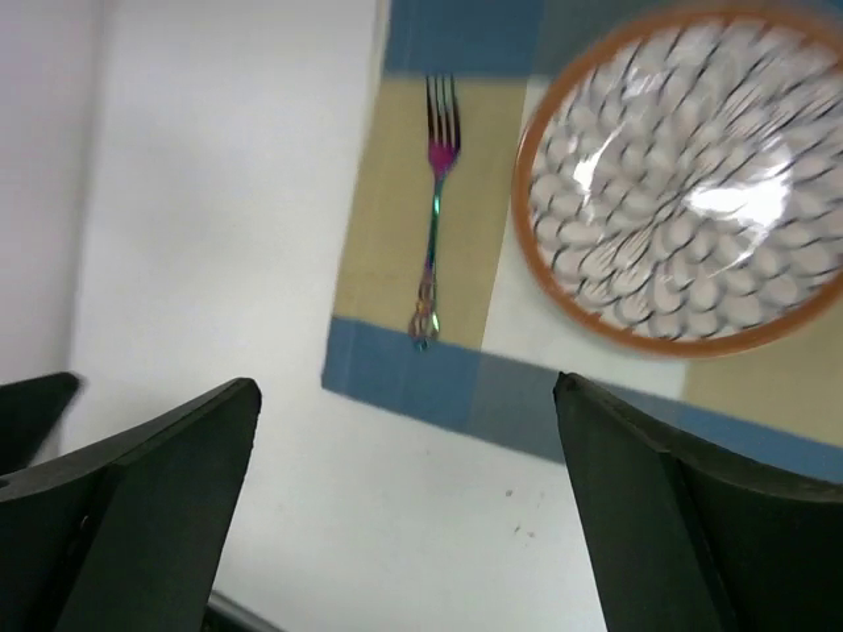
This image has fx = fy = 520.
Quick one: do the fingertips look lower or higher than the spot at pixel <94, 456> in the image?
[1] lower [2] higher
2
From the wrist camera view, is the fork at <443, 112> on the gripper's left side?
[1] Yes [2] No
2
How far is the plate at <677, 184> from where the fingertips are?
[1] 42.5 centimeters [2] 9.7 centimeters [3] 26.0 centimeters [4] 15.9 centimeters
3
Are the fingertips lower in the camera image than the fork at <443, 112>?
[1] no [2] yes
2
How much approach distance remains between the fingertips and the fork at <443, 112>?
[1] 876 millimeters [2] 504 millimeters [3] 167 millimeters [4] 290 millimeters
4
